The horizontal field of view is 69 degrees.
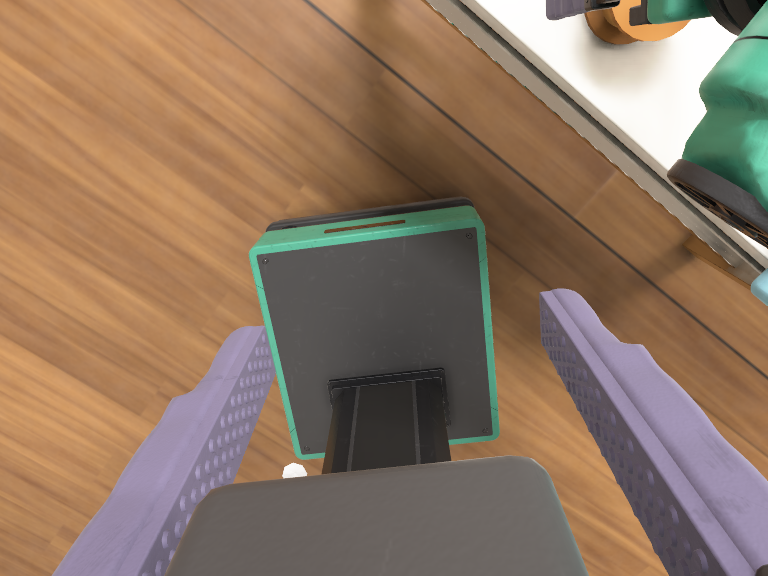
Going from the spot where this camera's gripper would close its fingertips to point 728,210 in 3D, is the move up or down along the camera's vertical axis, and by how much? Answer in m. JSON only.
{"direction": "up", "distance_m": 0.032}

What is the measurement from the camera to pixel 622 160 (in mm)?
927

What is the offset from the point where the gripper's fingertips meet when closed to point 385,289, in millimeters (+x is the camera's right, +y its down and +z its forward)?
(-3, -11, 783)

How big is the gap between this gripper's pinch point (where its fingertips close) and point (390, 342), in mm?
823

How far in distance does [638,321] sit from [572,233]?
0.26 metres

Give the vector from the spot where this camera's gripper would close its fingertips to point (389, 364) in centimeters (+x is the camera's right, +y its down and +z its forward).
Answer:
(0.4, 12.4, 83.5)

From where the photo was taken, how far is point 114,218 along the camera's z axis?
1164 millimetres

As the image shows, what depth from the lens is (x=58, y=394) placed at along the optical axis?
132.2 cm

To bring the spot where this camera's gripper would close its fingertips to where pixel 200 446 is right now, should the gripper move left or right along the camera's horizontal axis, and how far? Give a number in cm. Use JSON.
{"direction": "left", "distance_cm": 4.3}

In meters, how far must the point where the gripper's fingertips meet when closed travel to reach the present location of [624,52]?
0.33

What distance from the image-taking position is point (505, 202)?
3.732 feet

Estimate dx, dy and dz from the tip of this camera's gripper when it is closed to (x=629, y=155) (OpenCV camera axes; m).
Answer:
(0.194, -0.121, 0.286)

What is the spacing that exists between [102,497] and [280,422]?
0.53 metres

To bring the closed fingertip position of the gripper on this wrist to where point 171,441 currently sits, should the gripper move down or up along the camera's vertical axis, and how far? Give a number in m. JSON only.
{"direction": "down", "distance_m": 0.018}

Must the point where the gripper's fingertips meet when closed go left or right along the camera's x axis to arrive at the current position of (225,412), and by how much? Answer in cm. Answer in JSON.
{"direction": "left", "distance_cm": 4.2}

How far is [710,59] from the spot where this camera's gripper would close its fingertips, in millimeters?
361

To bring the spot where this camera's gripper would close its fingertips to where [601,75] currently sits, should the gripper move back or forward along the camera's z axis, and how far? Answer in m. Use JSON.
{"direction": "forward", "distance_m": 0.229}

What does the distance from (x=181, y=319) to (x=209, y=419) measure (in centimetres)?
119.8

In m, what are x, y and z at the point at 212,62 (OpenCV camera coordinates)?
(-0.323, -0.425, 1.051)

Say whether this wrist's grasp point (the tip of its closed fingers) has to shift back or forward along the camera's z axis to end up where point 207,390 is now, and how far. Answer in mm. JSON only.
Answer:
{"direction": "back", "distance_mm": 36}
